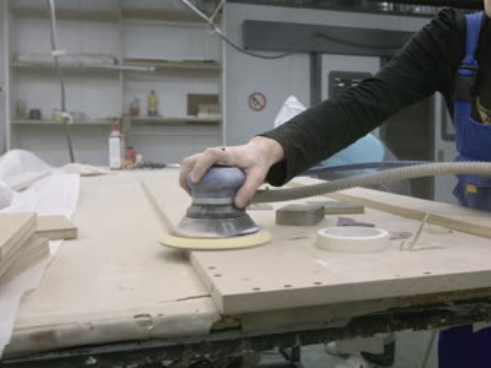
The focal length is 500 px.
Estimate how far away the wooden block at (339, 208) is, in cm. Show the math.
Opposite edges: (307, 202), (364, 212)
True size ≈ 12.5 cm
Size in pixels = √((364 − 307)² + (212 − 202)²) = 58 px
Distance from the camera = focal length × true size / size in pixels = 500 × 12.5 / 58 = 107.8 cm
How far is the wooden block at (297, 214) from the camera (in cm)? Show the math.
Opposite edges: (275, 214), (325, 214)
True size ≈ 9.3 cm
Size in pixels = 325 − 275 = 50 px
Distance from the camera = focal length × true size / size in pixels = 500 × 9.3 / 50 = 93.0 cm
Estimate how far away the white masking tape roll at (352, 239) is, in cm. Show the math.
Opposite edges: (316, 238), (389, 240)
True size ≈ 10.2 cm
Size in pixels = √((389 − 316)² + (240 − 238)²) = 73 px
Distance from the camera = focal length × true size / size in pixels = 500 × 10.2 / 73 = 69.9 cm
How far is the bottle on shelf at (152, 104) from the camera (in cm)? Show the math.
Opposite edges: (152, 89), (152, 116)
True size ≈ 24.3 cm
Size in pixels = 116 − 89 = 27 px
Distance from the camera = focal length × true size / size in pixels = 500 × 24.3 / 27 = 450.0 cm
